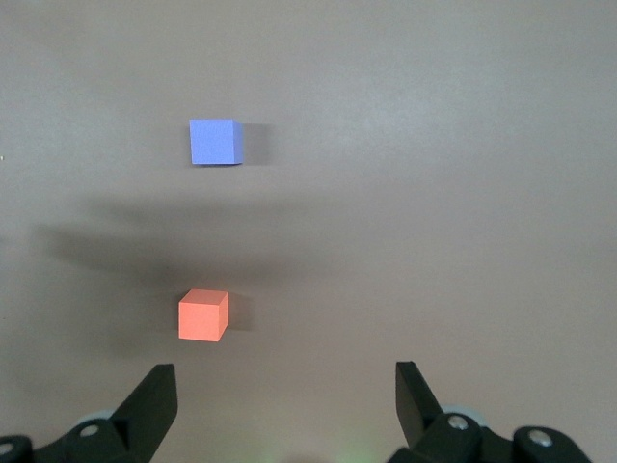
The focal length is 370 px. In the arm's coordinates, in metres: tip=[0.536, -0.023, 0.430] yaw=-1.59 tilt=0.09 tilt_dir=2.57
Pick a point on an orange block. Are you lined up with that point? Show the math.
Orange block: at (202, 309)
Spot straight below the gripper: (314, 217)
Offset right in the image ~ -0.168 m
Offset up in the image ~ -0.130 m
Image right, in the arm's axes = (cos(yaw), sin(yaw)) = (cos(-1.59), sin(-1.59)) = (-0.019, -1.000)
Image up, in the arm's axes = (-sin(yaw), cos(yaw)) = (1.000, -0.019)
Move = offset right * image right + offset up * image up = -0.168 * (-0.019, -1.000) + (-0.130) * (1.000, -0.019) = (-0.127, 0.170) m
Target = tip + move = (0.536, -0.023) + (-0.127, 0.170) = (0.409, 0.147) m
Distance to move = sqrt((-0.127)**2 + 0.170**2) = 0.212 m
Lined up (within 0.02 m)? 0.212 >= 0.02, so no
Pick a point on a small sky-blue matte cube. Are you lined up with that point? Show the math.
Small sky-blue matte cube: at (215, 137)
Spot straight below the gripper: (314, 217)
Offset right in the image ~ -0.132 m
Offset up in the image ~ 0.120 m
Image right, in the arm's axes = (cos(yaw), sin(yaw)) = (cos(-1.59), sin(-1.59)) = (-0.019, -1.000)
Image up, in the arm's axes = (-sin(yaw), cos(yaw)) = (1.000, -0.019)
Move = offset right * image right + offset up * image up = -0.132 * (-0.019, -1.000) + 0.120 * (1.000, -0.019) = (0.123, 0.130) m
Target = tip + move = (0.536, -0.023) + (0.123, 0.130) = (0.659, 0.107) m
Distance to move = sqrt(0.123**2 + 0.130**2) = 0.179 m
Lined up (within 0.02 m)? 0.179 >= 0.02, so no
